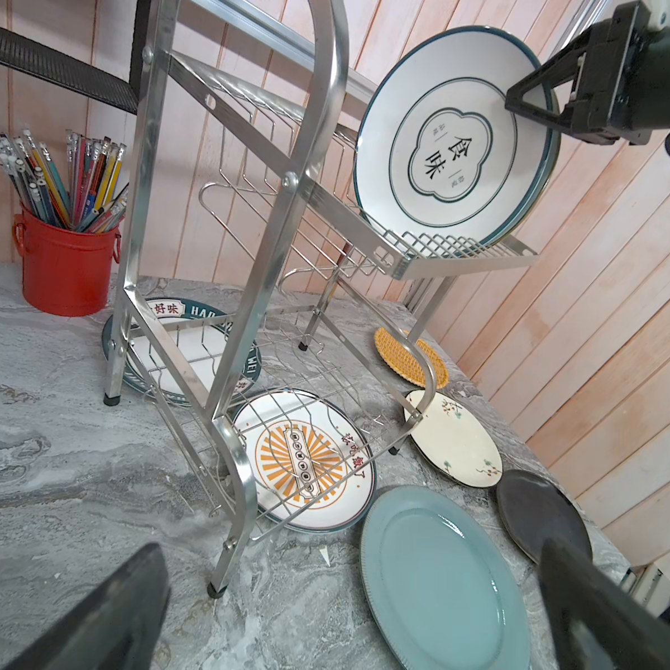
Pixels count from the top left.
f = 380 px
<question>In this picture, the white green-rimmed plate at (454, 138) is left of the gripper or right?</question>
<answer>right</answer>
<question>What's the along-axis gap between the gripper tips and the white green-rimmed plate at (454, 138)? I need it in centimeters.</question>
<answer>36.7</answer>
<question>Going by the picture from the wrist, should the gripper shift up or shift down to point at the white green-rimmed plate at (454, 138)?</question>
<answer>up</answer>
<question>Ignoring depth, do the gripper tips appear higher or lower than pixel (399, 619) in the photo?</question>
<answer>higher</answer>
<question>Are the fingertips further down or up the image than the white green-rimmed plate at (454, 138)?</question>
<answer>down</answer>
